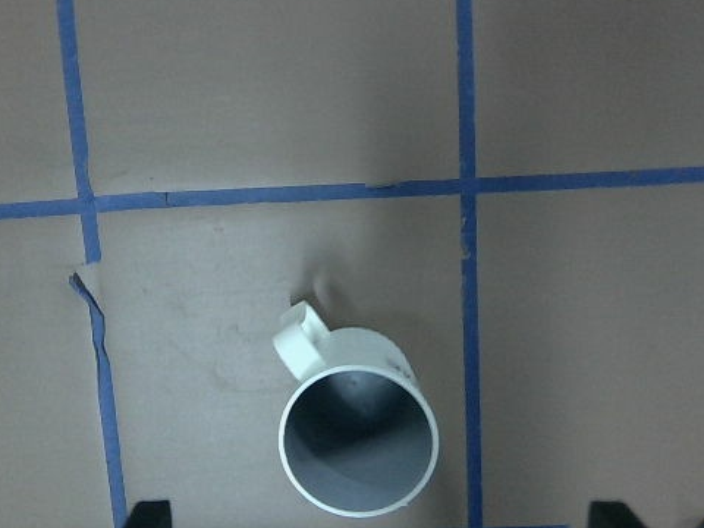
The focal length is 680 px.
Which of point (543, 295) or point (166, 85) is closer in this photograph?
point (166, 85)

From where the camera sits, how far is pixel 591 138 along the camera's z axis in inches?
16.88

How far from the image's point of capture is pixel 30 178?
1.394 ft

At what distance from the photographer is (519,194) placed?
434mm

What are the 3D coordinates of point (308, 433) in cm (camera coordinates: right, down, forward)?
(-2.7, 10.5, 41.8)

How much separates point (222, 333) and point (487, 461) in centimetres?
19.9

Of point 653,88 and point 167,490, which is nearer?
point 653,88

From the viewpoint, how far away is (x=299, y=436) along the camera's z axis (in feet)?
1.310

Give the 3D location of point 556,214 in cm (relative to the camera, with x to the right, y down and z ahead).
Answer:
(13.0, -3.1, 43.6)

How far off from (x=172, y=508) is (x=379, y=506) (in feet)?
0.565

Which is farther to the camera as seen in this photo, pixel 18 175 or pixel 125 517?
pixel 125 517

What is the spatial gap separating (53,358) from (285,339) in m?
0.183

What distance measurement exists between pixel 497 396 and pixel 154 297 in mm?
237

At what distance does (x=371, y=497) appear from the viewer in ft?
1.240

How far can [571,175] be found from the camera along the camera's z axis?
0.432m

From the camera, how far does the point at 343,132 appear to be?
425 millimetres

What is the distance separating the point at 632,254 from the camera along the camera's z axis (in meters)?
0.441

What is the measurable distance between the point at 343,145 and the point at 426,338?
0.446 ft

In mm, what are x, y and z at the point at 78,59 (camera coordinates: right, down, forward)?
(-169, -127, 414)

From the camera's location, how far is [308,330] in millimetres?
411
